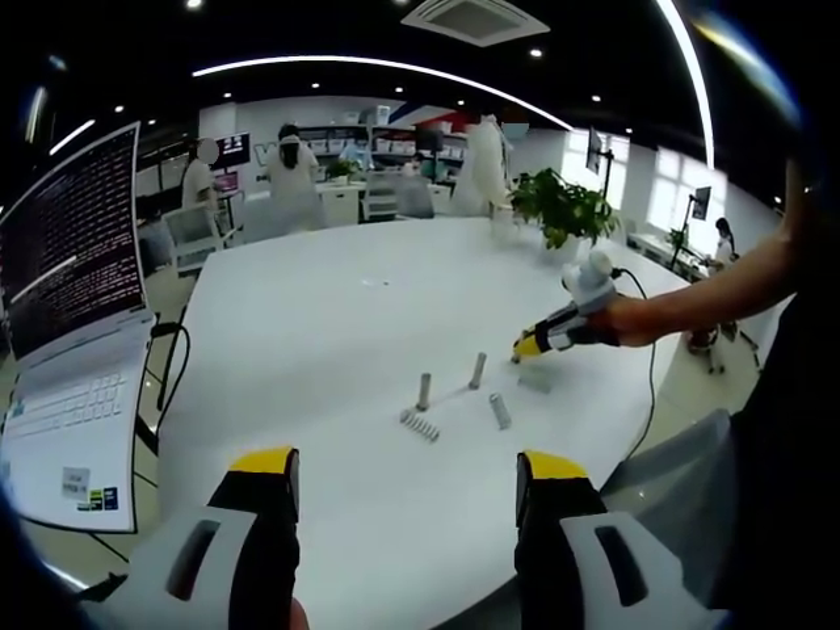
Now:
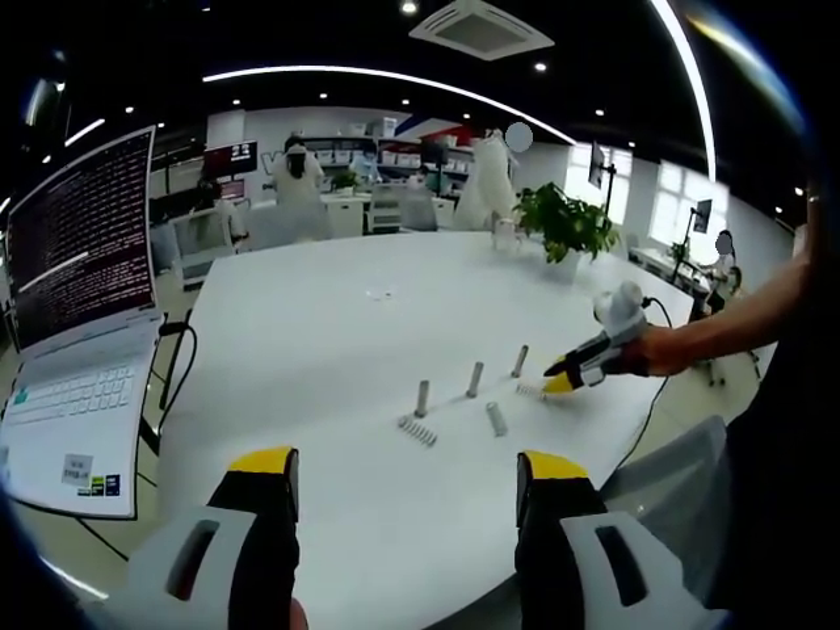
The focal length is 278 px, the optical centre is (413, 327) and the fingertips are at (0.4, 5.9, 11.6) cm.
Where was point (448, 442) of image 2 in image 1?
[451, 437]
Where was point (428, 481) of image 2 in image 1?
[431, 477]
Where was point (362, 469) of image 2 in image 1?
[364, 466]
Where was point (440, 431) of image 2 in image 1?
[443, 425]
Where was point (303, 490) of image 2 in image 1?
[304, 490]
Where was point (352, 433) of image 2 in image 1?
[353, 430]
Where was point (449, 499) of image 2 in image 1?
[453, 496]
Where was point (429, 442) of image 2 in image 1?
[431, 437]
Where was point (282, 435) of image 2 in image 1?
[282, 433]
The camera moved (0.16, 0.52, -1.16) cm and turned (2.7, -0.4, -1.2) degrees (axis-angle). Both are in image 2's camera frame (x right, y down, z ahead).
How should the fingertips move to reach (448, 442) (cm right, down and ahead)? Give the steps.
Same point in image 1: (451, 437)
Lens distortion: too large to triangulate
Depth by eye ≈ 32.2 cm
Right of the camera ≈ 4.3 cm
Down from the camera ≈ 14.3 cm
From the fingertips = (right, down, depth) − fingertips = (4.3, 14.3, 32.2) − (0.4, 5.9, 11.6) = (3.9, 8.4, 20.6) cm
If I closed now, would that point be between the fingertips? no
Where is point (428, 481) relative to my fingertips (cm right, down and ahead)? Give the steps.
Same point in image 1: (431, 477)
Lens distortion: too large to triangulate
Depth by eye ≈ 27.4 cm
Right of the camera ≈ 1.7 cm
Down from the camera ≈ 16.9 cm
From the fingertips = (right, down, depth) − fingertips = (1.7, 16.9, 27.4) − (0.4, 5.9, 11.6) = (1.3, 11.0, 15.8) cm
If I closed now, would that point be between the fingertips? no
